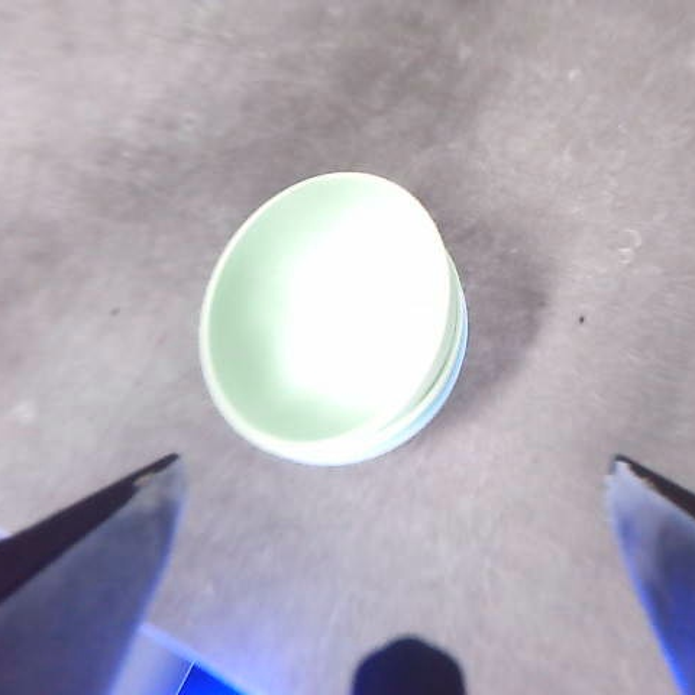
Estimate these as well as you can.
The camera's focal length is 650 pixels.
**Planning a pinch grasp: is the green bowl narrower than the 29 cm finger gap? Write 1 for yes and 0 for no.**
1

